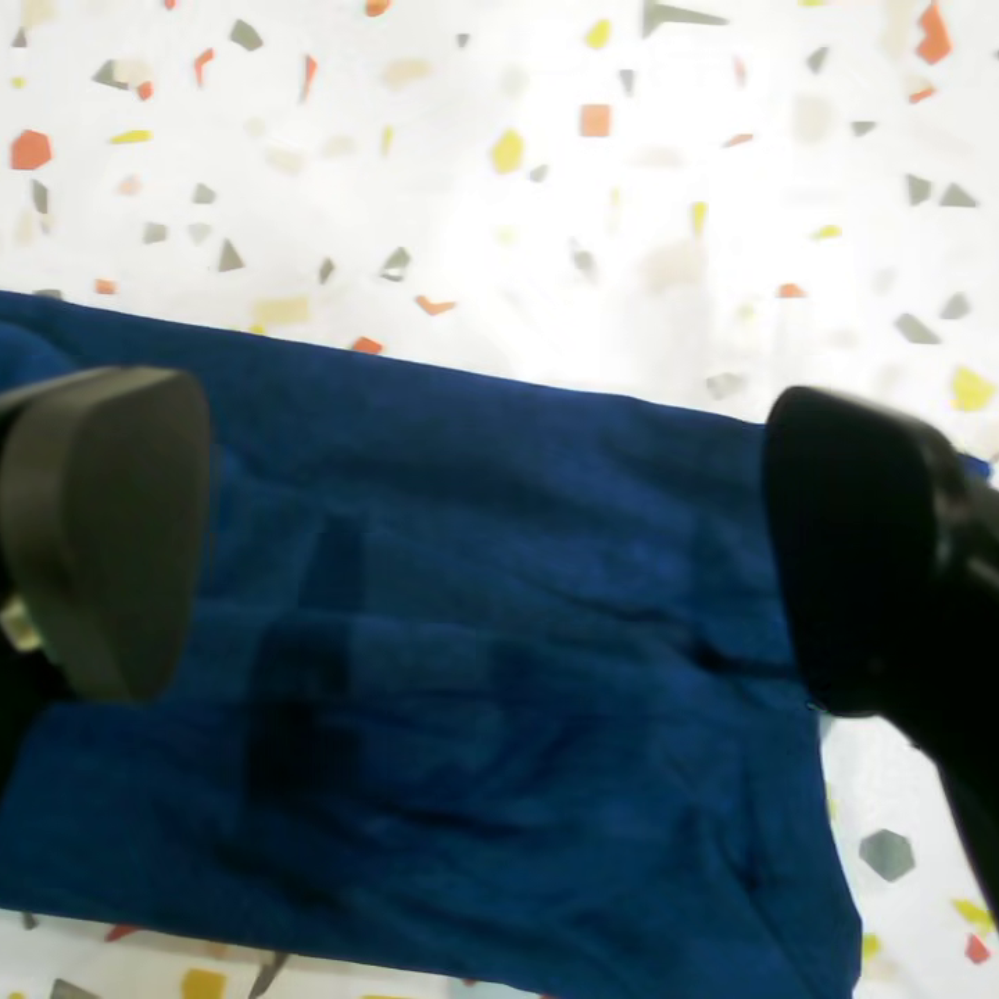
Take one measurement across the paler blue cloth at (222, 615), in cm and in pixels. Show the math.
Real size ≈ 18.0 cm
Endpoints: (171, 930), (268, 341)
Size in pixels = √((268 - 171)² + (930 - 341)²) = 597 px
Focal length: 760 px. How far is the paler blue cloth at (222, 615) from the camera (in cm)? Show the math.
Distance = focal length × real size / size in pixels = 760 × 18.0 / 597 = 22.9 cm
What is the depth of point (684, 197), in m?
0.210
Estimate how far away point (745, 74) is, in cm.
20.6
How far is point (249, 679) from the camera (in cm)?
22.3
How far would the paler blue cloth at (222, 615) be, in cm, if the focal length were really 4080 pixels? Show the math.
Distance = focal length × real size / size in pixels = 4080 × 18.0 / 597 = 123.0 cm
